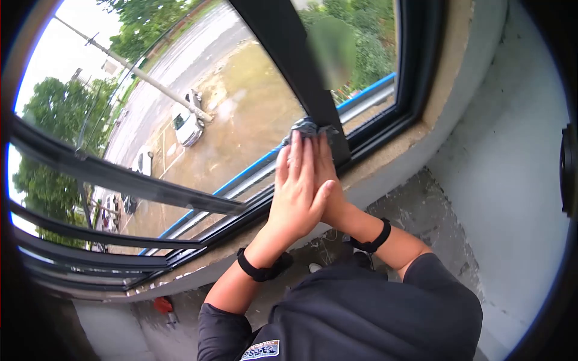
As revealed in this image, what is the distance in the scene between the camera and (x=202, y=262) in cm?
65.4

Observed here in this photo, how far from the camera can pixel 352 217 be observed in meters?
0.339

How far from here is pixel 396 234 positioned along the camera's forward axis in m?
0.340

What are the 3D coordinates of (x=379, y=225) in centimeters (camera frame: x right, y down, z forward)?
(18.1, 11.2, 34.4)

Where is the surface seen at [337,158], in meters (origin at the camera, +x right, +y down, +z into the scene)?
(0.124, -0.035, 0.491)

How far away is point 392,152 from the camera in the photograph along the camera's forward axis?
49.3 centimetres

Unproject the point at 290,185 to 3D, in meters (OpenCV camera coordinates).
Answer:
(-0.002, 0.023, 0.302)

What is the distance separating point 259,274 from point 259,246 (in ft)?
0.177

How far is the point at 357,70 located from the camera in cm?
461.3

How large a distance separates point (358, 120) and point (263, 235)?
1.551 feet

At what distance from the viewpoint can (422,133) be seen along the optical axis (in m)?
0.472

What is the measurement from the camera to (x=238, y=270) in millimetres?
291

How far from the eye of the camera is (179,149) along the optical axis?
27.684 feet

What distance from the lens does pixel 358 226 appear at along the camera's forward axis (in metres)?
0.336

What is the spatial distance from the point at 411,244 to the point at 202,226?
2.516 feet
